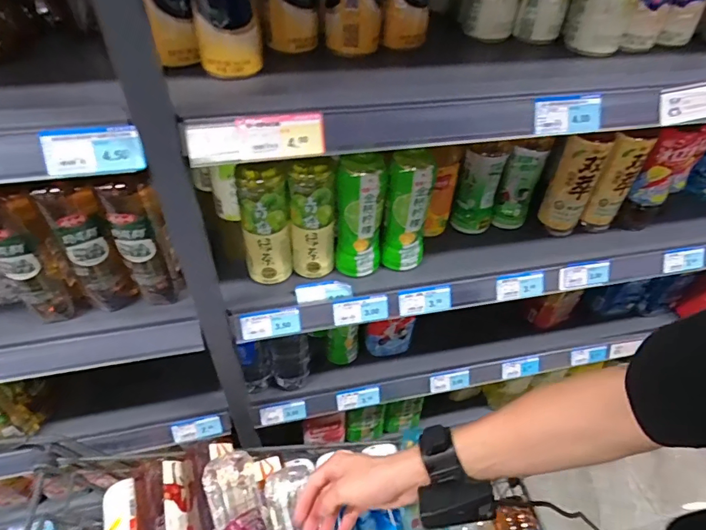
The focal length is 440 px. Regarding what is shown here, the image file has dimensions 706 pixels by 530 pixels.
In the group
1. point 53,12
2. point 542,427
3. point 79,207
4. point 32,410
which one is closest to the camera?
point 542,427

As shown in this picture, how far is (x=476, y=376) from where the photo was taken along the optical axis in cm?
84.2

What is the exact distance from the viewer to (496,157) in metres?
0.64

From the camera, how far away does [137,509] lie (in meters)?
0.62

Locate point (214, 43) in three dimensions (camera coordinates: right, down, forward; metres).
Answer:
(-0.139, -0.221, 0.437)

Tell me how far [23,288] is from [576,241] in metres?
0.79

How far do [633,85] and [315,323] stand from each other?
475 mm

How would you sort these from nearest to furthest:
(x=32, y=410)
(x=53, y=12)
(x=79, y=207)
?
(x=79, y=207), (x=53, y=12), (x=32, y=410)

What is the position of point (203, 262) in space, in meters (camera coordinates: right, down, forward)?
(-0.178, -0.002, 0.518)

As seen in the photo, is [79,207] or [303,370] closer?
[79,207]

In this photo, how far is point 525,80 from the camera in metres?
0.46

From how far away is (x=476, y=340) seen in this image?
878mm

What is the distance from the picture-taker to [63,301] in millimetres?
564

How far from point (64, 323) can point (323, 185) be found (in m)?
0.38

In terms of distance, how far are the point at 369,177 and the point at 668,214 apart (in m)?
0.59

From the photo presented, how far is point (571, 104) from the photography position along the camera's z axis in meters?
0.47

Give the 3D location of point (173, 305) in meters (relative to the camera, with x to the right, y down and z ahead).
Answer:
(-0.242, 0.054, 0.590)

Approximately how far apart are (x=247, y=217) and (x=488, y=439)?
0.37 meters

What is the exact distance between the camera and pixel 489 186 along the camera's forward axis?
0.67 meters

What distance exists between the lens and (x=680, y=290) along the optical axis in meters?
0.88

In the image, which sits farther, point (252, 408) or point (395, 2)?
point (252, 408)

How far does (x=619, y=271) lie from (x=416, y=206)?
370mm

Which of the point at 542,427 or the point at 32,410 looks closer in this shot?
the point at 542,427
